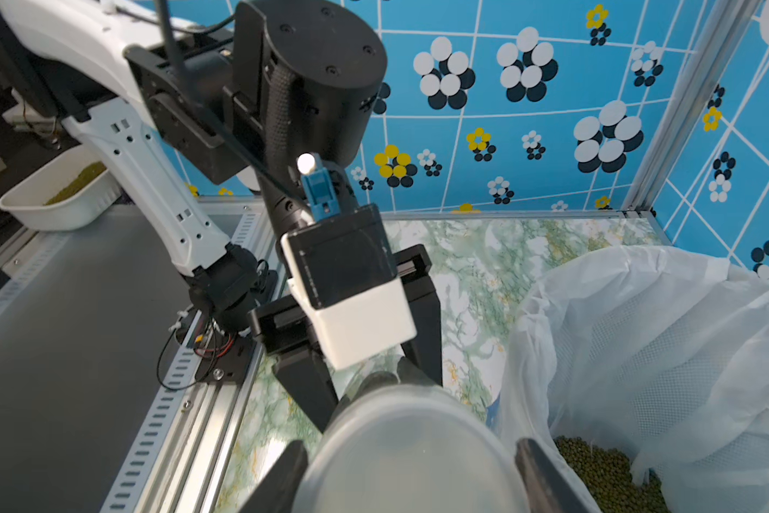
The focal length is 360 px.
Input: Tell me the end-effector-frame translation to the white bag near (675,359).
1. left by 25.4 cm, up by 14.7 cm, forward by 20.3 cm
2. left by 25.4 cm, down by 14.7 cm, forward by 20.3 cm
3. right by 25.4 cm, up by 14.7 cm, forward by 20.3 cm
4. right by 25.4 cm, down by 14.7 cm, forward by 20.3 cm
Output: 4.
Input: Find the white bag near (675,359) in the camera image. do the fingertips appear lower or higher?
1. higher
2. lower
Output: 2.
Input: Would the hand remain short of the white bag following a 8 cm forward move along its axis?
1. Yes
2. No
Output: 1.
